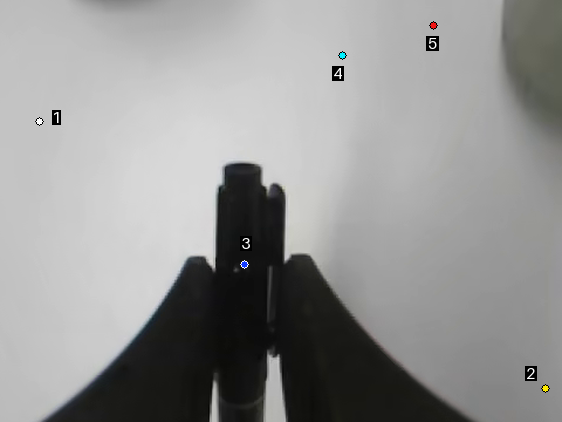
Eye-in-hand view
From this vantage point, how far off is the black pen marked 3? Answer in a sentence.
The black pen marked 3 sits 11.2 centimeters from the camera.
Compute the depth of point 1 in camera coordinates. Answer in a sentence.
The estimated depth of point 1 from the camera is 25.8 centimeters.
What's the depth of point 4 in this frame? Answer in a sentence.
In this image, the depth of point 4 is roughly 25.4 centimeters.
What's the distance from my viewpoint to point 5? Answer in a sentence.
The distance between the camera and point 5 comes out to 25.4 centimeters.
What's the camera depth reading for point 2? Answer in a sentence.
In camera coordinates, point 2 has a depth of 24.3 centimeters.
